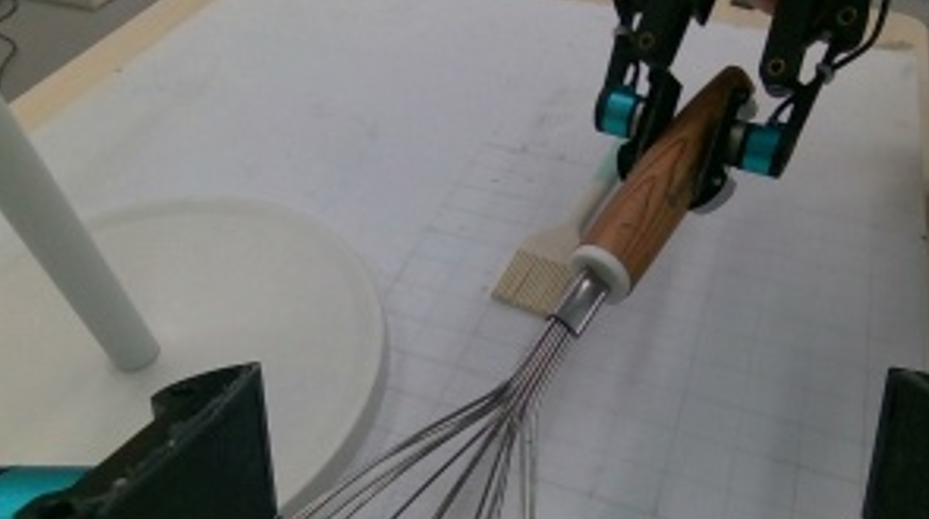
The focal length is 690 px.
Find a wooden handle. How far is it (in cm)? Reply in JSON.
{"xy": [628, 234], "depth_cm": 19.8}
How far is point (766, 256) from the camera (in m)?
0.336
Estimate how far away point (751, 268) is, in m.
0.331
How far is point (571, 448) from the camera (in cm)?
27.0
